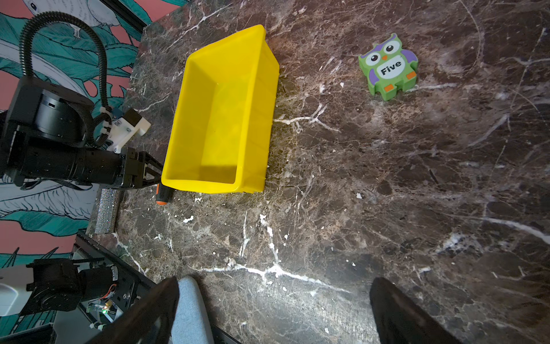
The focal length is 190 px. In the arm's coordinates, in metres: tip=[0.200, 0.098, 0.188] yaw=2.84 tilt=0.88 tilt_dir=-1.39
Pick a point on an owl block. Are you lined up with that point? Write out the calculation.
Owl block: at (388, 65)
Going straight down, the gripper lands at: (339, 256)
Error right in the picture: about 0.086 m
Error up in the picture: about 0.214 m
Picture right, in the arm's axes = (cos(yaw), sin(yaw)) = (cos(2.84), sin(2.84)) = (-0.955, 0.297)
Picture up, in the arm's axes = (-sin(yaw), cos(yaw)) = (-0.297, -0.955)
Move = error right * picture right + error up * picture up = 0.086 * (-0.955, 0.297) + 0.214 * (-0.297, -0.955) = (-0.146, -0.179) m
New position = tip + move = (0.200, 0.098) + (-0.146, -0.179) = (0.054, -0.081) m
Length of the move = sqrt((-0.146)^2 + (-0.179)^2) = 0.231 m
Lined up (within 0.02 m)? 0.231 >= 0.02, so no
